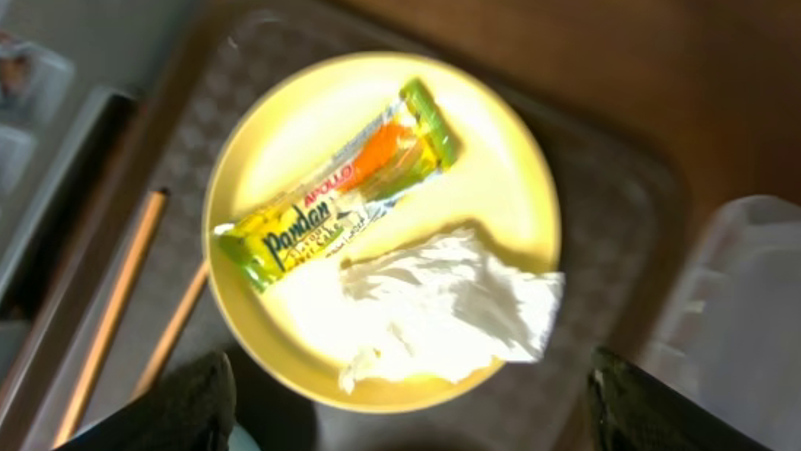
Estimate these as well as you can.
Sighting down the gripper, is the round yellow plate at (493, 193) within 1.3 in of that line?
nope
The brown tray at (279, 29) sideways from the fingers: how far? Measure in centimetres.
left by 7.1 cm
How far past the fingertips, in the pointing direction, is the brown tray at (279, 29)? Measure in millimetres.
222 mm
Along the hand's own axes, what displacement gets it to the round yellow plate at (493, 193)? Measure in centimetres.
right by 4.9 cm, down by 2.2 cm, forward by 16.6 cm
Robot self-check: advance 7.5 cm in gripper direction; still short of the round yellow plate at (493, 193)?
yep
